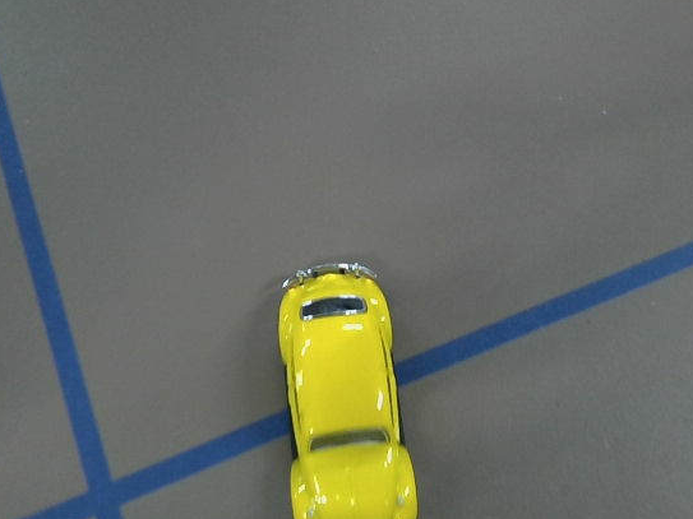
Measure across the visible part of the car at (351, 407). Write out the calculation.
True size ~ 4.2 cm
Edge pixels: (290, 413), (398, 404)
Size in pixels = sqrt((398 - 290)**2 + (413 - 404)**2) = 108 px
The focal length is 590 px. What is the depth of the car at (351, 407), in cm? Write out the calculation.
Depth = focal length * true size / size in pixels = 590 * 4.2 / 108 = 22.9 cm
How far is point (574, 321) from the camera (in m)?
0.261
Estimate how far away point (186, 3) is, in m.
0.310
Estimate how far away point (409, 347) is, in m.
0.258
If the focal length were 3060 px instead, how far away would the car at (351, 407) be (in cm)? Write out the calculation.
Depth = focal length * true size / size in pixels = 3060 * 4.2 / 108 = 119.0 cm
